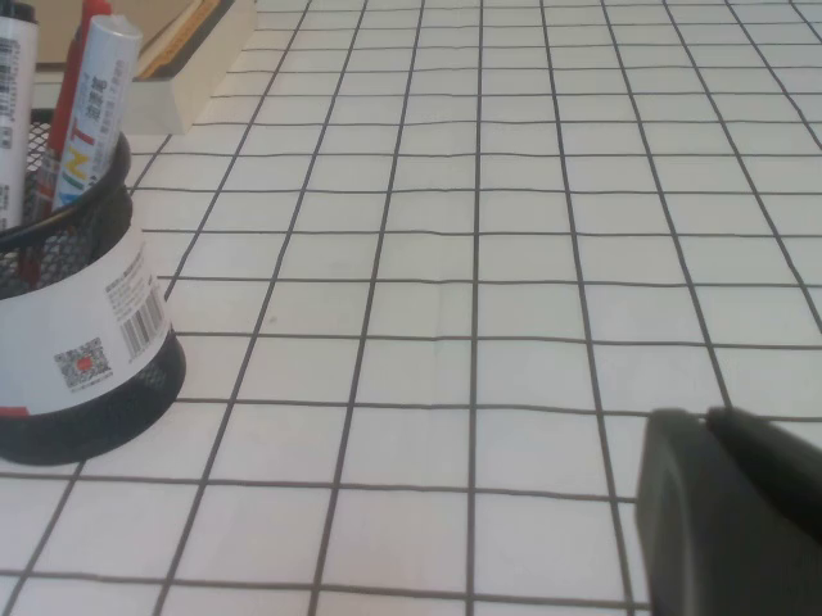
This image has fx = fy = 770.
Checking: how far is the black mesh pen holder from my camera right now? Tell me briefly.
I'd say 0.242 m.

